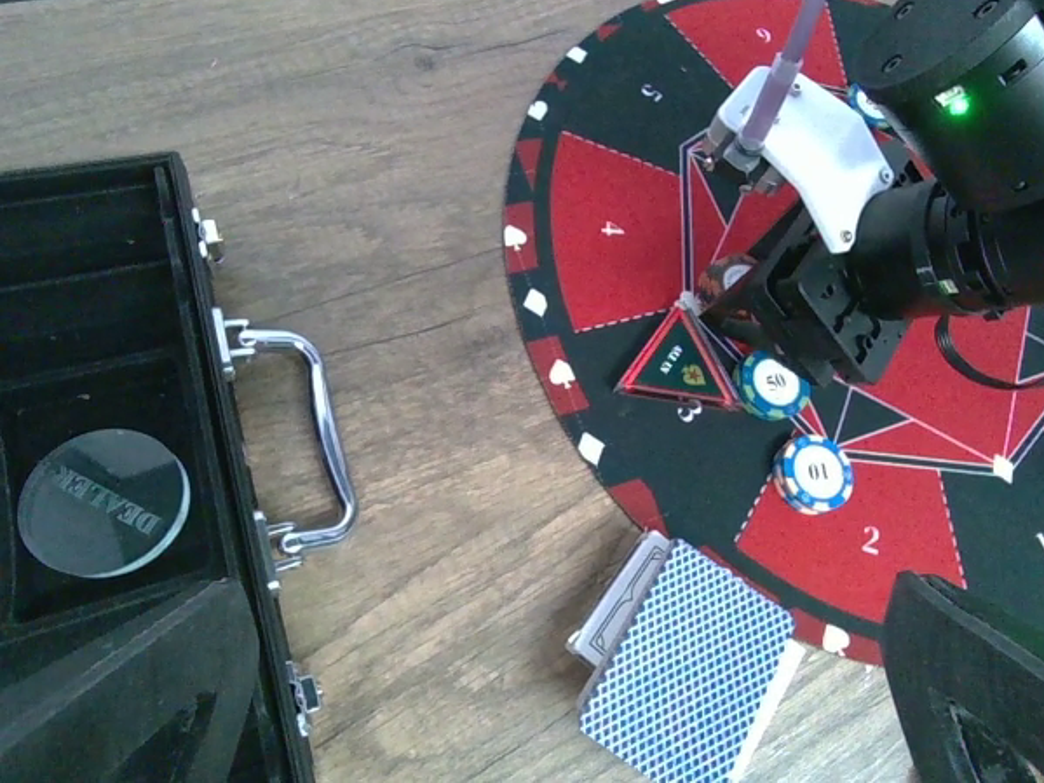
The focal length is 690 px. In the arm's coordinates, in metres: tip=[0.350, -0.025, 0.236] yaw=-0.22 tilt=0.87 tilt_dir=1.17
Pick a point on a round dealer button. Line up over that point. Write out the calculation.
Round dealer button: pixel (101, 501)
Where the gripper would land: (466, 655)
Error right in the picture ~ -0.153 m
Error up in the picture ~ 0.058 m
Picture right, in the arm's axes = (cos(yaw), sin(yaw)) = (cos(-0.22), sin(-0.22)) = (0.976, -0.218)
Picture up, in the arm's axes = (-sin(yaw), cos(yaw)) = (0.218, 0.976)
Move = error right * picture right + error up * picture up = -0.153 * (0.976, -0.218) + 0.058 * (0.218, 0.976) = (-0.137, 0.090) m
Goal = tip + move = (0.350, -0.025) + (-0.137, 0.090) = (0.213, 0.065) m
Distance to move = sqrt((-0.137)**2 + 0.090**2) = 0.164 m
Already lined up (within 0.02 m)? 0.164 >= 0.02, so no
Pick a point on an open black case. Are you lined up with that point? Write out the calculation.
Open black case: pixel (105, 278)
Where the gripper would land: (466, 655)
Error right in the picture ~ -0.170 m
Error up in the picture ~ 0.156 m
Picture right, in the arm's axes = (cos(yaw), sin(yaw)) = (cos(-0.22), sin(-0.22)) = (0.976, -0.218)
Picture up, in the arm's axes = (-sin(yaw), cos(yaw)) = (0.218, 0.976)
Move = error right * picture right + error up * picture up = -0.170 * (0.976, -0.218) + 0.156 * (0.218, 0.976) = (-0.132, 0.189) m
Goal = tip + move = (0.350, -0.025) + (-0.132, 0.189) = (0.218, 0.164) m
Distance to move = sqrt((-0.132)**2 + 0.189**2) = 0.231 m
Lined up (within 0.02 m)? 0.231 >= 0.02, so no
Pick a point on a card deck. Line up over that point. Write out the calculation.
Card deck: pixel (684, 668)
Where the gripper would land: (466, 655)
Error right in the picture ~ 0.086 m
Error up in the picture ~ -0.006 m
Picture right, in the arm's axes = (cos(yaw), sin(yaw)) = (cos(-0.22), sin(-0.22)) = (0.976, -0.218)
Picture up, in the arm's axes = (-sin(yaw), cos(yaw)) = (0.218, 0.976)
Move = error right * picture right + error up * picture up = 0.086 * (0.976, -0.218) + (-0.006) * (0.218, 0.976) = (0.083, -0.025) m
Goal = tip + move = (0.350, -0.025) + (0.083, -0.025) = (0.433, -0.050) m
Distance to move = sqrt(0.083**2 + (-0.025)**2) = 0.087 m
Already lined up (within 0.02 m)? 0.087 >= 0.02, so no
